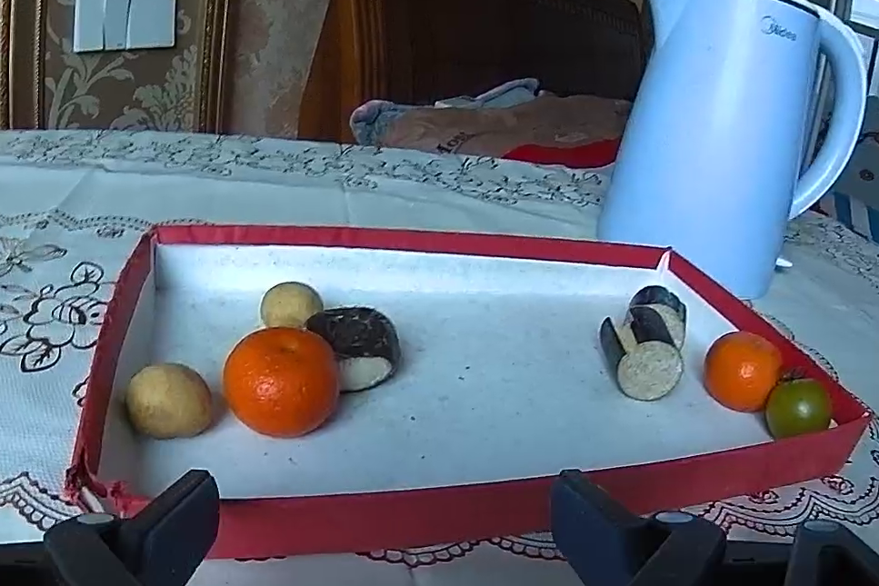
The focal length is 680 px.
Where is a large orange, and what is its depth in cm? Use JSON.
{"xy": [279, 375], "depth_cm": 23.8}
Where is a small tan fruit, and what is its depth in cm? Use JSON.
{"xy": [167, 401], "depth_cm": 22.9}
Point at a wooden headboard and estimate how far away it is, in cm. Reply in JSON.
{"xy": [430, 14], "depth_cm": 134.6}
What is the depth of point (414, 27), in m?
1.309
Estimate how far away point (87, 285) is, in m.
0.339
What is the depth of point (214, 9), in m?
1.015
